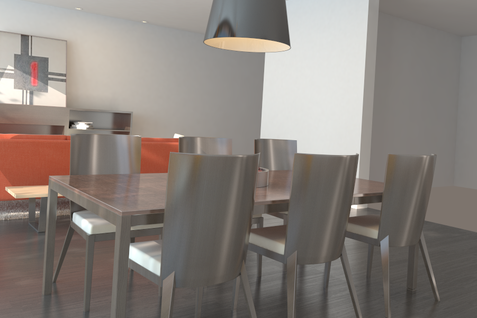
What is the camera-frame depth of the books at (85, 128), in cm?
921.8
